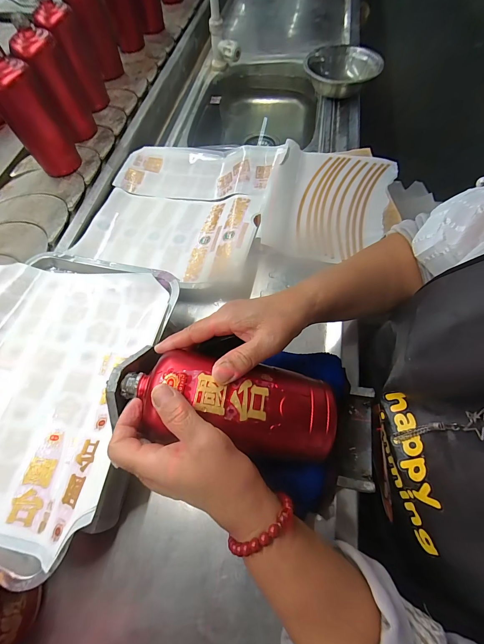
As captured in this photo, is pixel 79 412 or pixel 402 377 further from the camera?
pixel 79 412

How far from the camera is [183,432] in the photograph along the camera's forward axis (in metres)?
0.20

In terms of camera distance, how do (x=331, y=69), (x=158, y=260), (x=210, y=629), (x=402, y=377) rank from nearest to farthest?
(x=402, y=377)
(x=210, y=629)
(x=158, y=260)
(x=331, y=69)

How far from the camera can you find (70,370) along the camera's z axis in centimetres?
35.4

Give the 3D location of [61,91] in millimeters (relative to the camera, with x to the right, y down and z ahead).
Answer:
(-359, -460, 565)

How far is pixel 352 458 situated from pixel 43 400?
36.3 cm

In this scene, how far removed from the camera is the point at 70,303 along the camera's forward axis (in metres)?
0.41

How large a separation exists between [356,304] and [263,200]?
0.27m

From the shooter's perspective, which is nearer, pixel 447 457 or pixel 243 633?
pixel 447 457

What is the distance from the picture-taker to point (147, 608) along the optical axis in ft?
0.93

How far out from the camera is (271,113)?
0.76 metres

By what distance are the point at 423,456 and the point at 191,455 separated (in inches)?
7.28

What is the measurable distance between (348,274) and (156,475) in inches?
9.88

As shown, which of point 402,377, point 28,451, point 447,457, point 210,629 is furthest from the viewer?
point 28,451

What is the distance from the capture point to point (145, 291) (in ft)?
1.27

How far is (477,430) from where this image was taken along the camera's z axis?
0.20 m

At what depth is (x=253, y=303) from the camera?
0.26 metres

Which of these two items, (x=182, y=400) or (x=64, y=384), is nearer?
(x=182, y=400)

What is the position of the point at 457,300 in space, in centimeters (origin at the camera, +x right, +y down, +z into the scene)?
(17.3, -1.7, 22.8)

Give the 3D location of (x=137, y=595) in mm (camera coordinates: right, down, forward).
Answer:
(-106, 278, 287)

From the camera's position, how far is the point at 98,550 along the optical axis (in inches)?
12.03

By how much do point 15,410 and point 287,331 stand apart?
0.34 meters

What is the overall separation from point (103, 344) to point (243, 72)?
0.87 metres
